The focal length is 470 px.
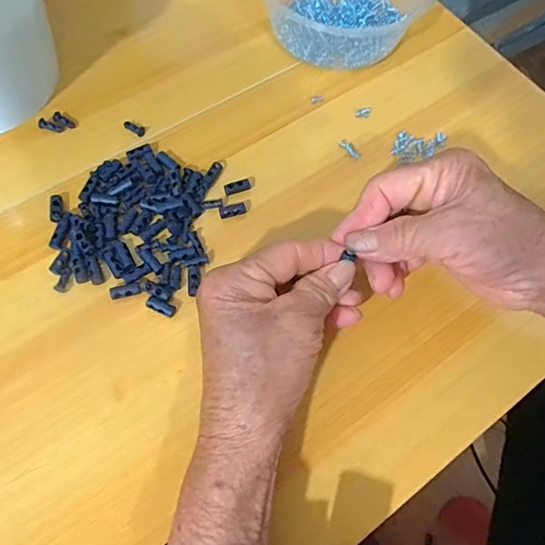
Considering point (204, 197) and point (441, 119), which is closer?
point (204, 197)

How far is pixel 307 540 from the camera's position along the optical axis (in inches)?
9.76

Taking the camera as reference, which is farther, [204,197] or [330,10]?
[330,10]

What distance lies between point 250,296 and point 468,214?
0.115m

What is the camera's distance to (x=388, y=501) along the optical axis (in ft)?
0.851

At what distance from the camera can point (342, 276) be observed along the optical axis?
0.868ft

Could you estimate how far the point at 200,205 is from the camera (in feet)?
1.063

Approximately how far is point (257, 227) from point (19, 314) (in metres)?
0.159

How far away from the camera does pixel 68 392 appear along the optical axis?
0.276m

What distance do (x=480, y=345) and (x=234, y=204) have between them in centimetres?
18.5

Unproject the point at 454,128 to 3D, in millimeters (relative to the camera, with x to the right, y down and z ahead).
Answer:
(142, -112, 367)

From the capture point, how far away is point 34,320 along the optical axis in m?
0.289

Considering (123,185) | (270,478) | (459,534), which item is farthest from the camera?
(459,534)

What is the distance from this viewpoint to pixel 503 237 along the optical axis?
9.01 inches

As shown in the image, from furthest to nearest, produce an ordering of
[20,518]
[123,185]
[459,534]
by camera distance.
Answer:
[459,534] → [123,185] → [20,518]

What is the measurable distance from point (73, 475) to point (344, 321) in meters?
0.171

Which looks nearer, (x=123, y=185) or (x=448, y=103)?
(x=123, y=185)

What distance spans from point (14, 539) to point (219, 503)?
4.87 inches

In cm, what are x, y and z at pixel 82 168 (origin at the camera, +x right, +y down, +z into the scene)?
(-13.3, -7.3, 33.1)

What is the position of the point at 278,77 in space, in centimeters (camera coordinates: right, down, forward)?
(0.4, -15.5, 37.6)

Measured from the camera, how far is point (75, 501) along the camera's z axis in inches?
9.93

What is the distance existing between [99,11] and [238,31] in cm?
11.5

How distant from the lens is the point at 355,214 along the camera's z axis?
270mm
